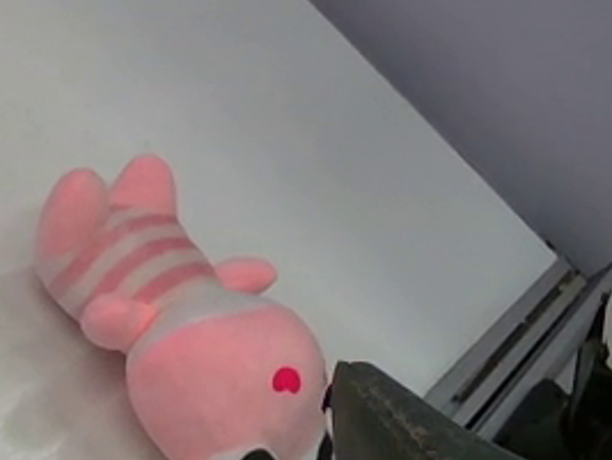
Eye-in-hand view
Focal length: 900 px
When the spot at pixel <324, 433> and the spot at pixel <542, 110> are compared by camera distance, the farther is the spot at pixel <542, 110>.
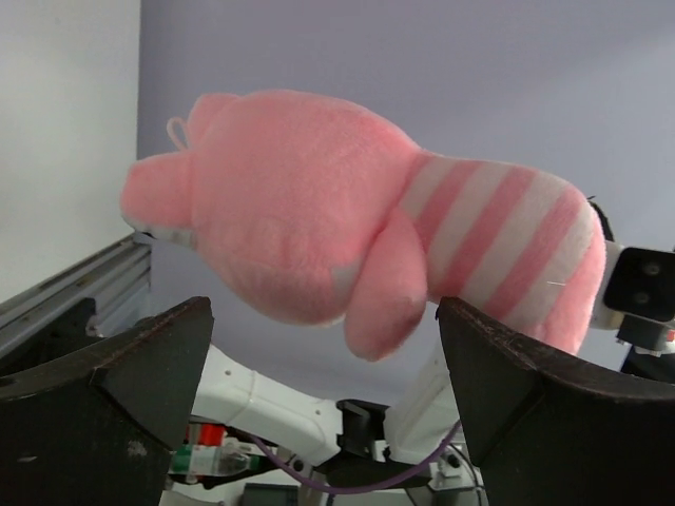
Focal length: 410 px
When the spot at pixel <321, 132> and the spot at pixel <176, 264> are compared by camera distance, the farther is the spot at pixel <176, 264>.
